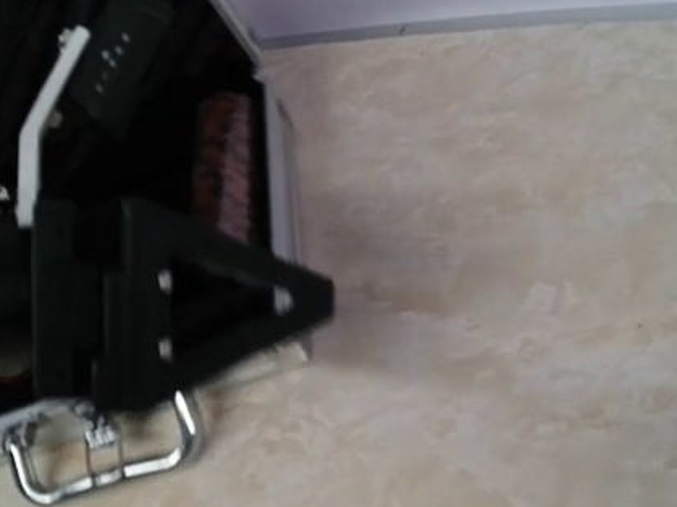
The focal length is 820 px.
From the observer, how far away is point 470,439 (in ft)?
1.029

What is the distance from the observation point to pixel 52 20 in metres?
0.388

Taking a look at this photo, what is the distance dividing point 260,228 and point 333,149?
0.098 meters

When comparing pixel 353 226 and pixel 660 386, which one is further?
pixel 353 226

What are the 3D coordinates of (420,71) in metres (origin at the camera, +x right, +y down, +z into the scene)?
(0.050, -0.111, 0.498)

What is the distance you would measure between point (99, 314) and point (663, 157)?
0.870 ft

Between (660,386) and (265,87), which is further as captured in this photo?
(265,87)

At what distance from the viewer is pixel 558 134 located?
0.412 metres

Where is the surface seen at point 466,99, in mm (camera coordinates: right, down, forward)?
(72, -88, 462)

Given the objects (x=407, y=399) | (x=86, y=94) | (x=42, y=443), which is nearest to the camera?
(x=86, y=94)

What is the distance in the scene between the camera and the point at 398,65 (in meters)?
0.513

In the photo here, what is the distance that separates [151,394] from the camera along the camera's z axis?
24.6cm

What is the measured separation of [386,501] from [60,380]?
13.5 cm

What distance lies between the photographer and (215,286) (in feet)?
0.914

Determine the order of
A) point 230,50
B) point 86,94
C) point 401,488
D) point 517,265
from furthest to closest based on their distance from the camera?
point 230,50
point 517,265
point 401,488
point 86,94

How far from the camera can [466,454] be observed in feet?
1.017

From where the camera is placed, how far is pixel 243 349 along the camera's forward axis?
265 mm

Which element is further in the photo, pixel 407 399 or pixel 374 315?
pixel 374 315

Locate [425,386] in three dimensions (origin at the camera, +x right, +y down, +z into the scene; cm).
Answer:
(3.6, 5.6, 34.0)

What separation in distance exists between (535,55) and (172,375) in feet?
1.019

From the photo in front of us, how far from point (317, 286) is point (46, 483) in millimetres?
202

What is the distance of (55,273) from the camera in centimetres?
24.7

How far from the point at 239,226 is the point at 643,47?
9.44 inches
